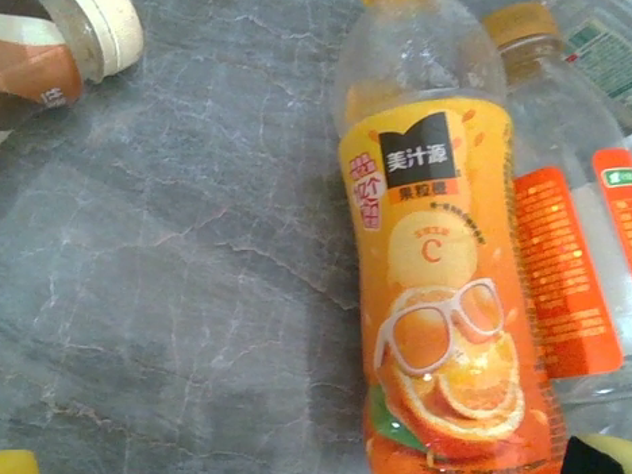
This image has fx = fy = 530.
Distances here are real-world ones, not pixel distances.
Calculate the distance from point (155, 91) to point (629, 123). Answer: About 0.226 metres.
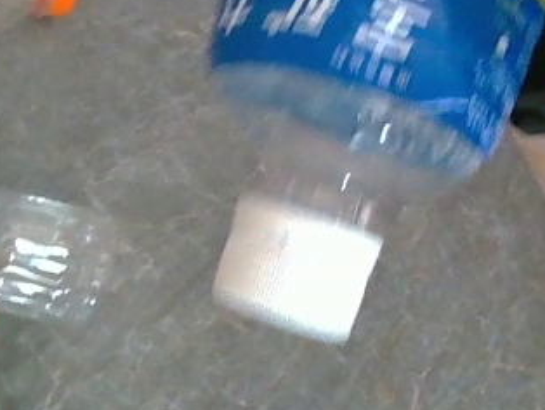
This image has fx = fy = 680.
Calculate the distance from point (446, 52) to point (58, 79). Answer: About 0.374 metres.
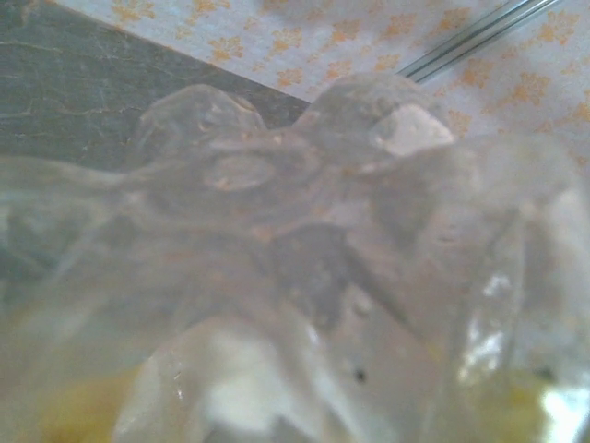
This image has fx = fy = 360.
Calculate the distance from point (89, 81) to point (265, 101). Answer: About 0.298 metres.
